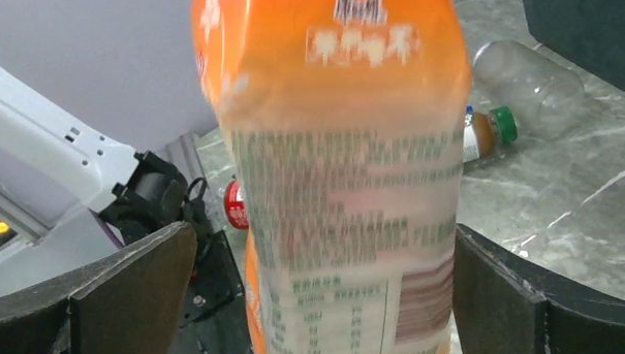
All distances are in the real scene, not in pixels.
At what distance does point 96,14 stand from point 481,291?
0.692 meters

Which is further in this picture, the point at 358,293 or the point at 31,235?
the point at 31,235

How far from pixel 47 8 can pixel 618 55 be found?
706mm

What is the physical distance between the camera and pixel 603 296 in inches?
3.19

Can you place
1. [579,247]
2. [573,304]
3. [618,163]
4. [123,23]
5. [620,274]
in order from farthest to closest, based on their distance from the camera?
[123,23]
[618,163]
[579,247]
[620,274]
[573,304]

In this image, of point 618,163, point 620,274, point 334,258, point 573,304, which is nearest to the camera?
point 573,304

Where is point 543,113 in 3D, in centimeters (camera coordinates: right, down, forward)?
(24.7, -6.8, 46.3)

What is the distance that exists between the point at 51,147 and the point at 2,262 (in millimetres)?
459

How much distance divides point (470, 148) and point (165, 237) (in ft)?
1.335

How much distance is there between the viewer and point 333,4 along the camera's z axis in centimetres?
8.1

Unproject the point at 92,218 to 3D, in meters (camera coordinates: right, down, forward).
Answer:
(-0.358, 0.067, 0.746)

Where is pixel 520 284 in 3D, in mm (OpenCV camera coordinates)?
(42, 22, 87)

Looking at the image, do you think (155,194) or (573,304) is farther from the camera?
(155,194)

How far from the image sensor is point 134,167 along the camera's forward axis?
475mm

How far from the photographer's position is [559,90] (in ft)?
1.460

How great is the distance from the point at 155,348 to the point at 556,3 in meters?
0.548

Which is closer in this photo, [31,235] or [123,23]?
[123,23]

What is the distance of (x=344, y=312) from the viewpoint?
107 millimetres

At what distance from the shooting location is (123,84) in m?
0.714

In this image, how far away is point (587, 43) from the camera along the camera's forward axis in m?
0.485

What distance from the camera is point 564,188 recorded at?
42.8 centimetres

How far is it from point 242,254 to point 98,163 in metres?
0.194

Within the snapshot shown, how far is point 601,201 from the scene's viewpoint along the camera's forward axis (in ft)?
1.322
